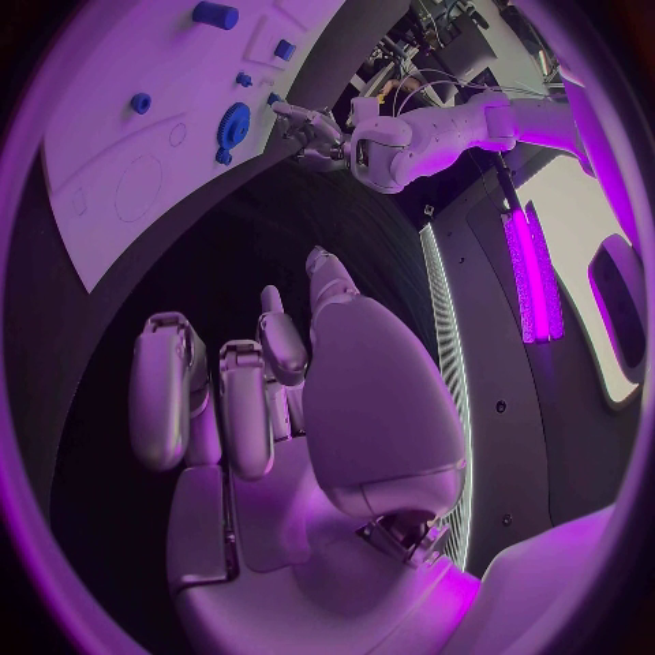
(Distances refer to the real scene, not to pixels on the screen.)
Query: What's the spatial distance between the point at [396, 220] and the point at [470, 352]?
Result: The distance separating the point at [396, 220] and the point at [470, 352] is roughly 142 cm.
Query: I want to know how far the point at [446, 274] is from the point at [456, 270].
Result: Taking depth into account, the point at [446, 274] and the point at [456, 270] are 12 cm apart.
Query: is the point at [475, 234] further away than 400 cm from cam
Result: no
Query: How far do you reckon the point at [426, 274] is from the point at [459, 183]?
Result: Taking depth into account, the point at [426, 274] and the point at [459, 183] are 128 cm apart.
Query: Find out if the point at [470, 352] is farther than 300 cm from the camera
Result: no
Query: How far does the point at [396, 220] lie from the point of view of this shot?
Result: The point at [396, 220] sits 193 cm from the camera.
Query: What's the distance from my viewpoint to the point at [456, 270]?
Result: Looking through the camera, the point at [456, 270] is about 159 cm away.
